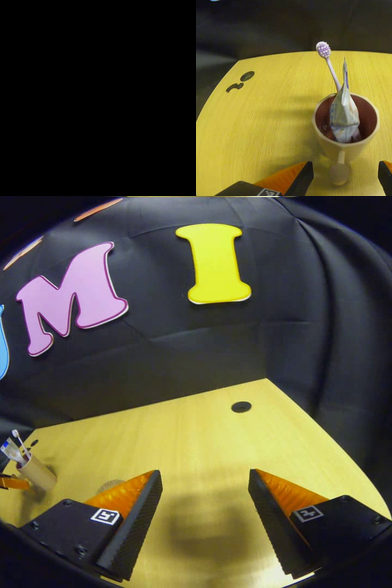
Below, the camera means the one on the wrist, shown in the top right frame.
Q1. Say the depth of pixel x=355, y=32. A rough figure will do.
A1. 324 millimeters

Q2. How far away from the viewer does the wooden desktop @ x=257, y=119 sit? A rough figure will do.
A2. 274 millimeters

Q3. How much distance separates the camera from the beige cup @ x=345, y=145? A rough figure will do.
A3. 106 millimeters

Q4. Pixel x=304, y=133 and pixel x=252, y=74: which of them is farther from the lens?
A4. Pixel x=252, y=74

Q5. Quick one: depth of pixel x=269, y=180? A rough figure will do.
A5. 101 millimeters

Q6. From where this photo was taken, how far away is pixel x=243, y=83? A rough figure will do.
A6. 389 millimeters

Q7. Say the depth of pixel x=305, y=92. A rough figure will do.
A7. 300 millimeters

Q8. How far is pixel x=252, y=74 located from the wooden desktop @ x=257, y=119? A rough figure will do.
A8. 203 millimeters

